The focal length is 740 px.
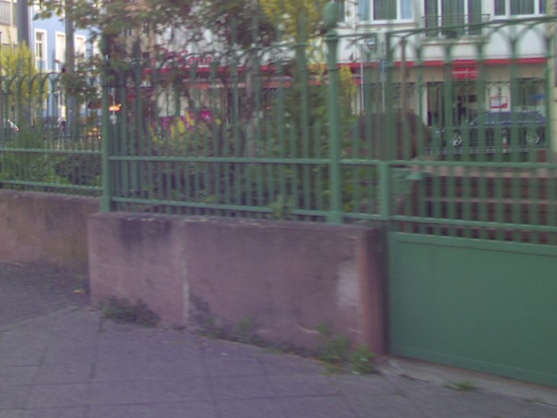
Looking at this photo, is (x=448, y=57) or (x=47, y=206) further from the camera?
(x=47, y=206)

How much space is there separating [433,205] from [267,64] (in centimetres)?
152

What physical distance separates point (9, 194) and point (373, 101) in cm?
369

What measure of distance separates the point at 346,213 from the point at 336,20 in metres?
1.03

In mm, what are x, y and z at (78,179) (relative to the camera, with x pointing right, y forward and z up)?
(-2022, 7359, 270)

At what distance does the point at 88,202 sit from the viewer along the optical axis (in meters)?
5.79

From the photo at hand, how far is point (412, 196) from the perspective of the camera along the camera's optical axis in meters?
4.06

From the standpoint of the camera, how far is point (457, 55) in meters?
3.86

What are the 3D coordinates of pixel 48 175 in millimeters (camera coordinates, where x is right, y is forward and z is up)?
(-2292, 7180, 311)

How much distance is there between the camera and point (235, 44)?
4.60 metres

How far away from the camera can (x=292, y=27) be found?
4715mm

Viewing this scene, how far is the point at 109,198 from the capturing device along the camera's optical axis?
19.0 ft

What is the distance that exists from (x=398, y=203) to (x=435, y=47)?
4.26ft

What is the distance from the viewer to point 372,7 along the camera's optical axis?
4.03 meters

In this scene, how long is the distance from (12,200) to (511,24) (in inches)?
172

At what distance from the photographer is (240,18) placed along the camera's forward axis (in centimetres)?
479

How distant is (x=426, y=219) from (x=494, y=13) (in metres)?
1.04

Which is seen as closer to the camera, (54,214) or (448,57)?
(448,57)

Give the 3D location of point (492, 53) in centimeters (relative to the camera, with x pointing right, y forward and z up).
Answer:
(103, 382, 75)

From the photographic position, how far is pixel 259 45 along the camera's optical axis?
205 inches
